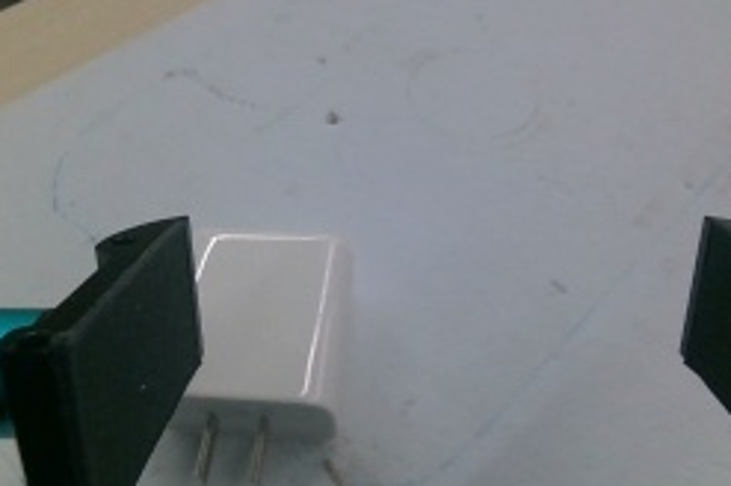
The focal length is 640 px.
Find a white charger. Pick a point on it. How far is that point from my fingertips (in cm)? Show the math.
Where the fingertips would meet: pixel (439, 288), depth ≈ 11.4 cm
White charger: pixel (273, 277), depth ≈ 16.5 cm
Ahead = object depth − fingertip depth = 16.5 − 11.4 = 5.1 cm
Right of the fingertips ≈ -3.8 cm
Down from the fingertips ≈ 0.0 cm
Straight-line distance = √(ahead² + right² + down²) = √(5.1² + (-3.8)² + 0.0²) = 6.4 cm
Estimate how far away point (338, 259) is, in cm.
17.0
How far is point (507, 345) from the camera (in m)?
0.180
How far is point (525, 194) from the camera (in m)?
0.212
